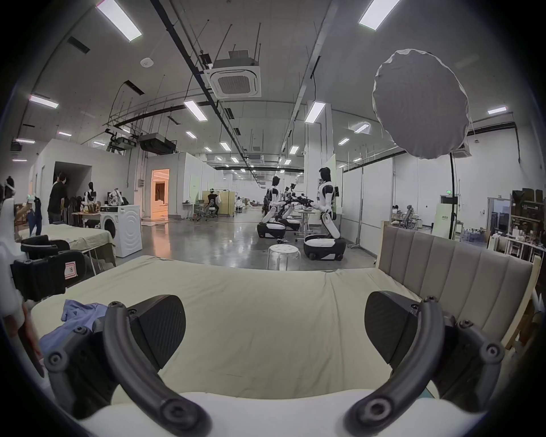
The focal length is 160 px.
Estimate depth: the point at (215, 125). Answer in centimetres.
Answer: about 706.6 centimetres
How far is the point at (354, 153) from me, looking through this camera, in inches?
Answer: about 346.3 inches
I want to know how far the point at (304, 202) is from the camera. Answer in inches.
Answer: about 97.9 inches
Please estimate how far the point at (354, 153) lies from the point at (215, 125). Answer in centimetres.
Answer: about 827.4 centimetres
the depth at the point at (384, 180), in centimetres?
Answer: about 235.4 centimetres
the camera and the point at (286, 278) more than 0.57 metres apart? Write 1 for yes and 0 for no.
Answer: 1
